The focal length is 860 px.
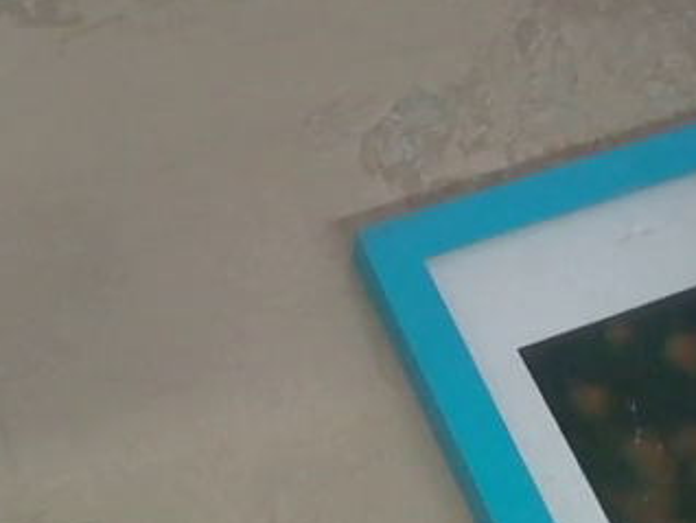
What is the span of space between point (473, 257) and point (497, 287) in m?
0.016

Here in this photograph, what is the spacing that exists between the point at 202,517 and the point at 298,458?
4.2 centimetres

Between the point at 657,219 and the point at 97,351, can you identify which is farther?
the point at 657,219

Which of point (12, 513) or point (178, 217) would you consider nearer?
point (12, 513)

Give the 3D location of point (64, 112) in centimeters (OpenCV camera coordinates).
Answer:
(-13.0, -6.8, 38.6)

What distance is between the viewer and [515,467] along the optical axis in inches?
12.04

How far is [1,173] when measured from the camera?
1.203ft

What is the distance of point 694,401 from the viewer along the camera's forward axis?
33.0cm

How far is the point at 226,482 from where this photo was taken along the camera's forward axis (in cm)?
30.9

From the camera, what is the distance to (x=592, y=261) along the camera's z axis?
360 millimetres

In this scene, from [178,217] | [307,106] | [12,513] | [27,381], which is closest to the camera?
[12,513]

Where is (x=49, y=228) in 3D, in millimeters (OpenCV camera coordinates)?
(-127, -14, 355)

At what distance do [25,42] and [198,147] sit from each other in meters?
0.105

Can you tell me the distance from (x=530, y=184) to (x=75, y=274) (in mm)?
193

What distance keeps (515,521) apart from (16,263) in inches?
8.69

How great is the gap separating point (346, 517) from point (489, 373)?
77 mm

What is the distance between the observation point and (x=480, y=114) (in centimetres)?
40.5

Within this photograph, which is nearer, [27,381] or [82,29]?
[27,381]

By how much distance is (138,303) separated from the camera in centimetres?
34.2

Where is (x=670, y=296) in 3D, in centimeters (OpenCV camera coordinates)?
(12.8, 1.5, 35.3)

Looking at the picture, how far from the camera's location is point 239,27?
420 mm

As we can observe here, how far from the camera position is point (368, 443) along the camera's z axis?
32.2 centimetres

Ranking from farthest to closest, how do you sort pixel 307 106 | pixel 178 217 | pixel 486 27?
pixel 486 27 > pixel 307 106 > pixel 178 217
